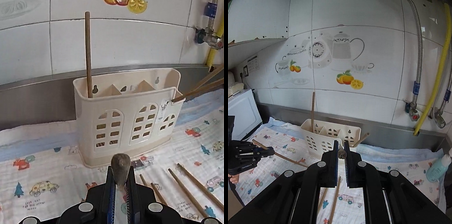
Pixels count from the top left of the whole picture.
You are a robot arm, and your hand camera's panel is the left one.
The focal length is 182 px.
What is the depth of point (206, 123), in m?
0.448
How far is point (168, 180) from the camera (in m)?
0.301
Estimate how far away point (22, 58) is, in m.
0.286
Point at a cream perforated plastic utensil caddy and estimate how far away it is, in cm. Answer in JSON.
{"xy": [128, 123], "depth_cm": 27.5}
